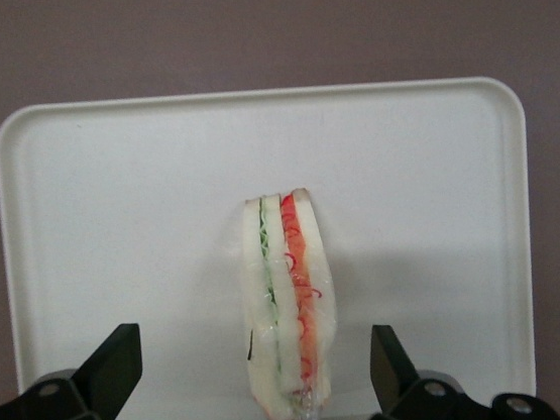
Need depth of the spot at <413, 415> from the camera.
0.093 m
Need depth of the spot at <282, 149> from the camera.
0.287 m
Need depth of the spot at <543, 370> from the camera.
0.297 m
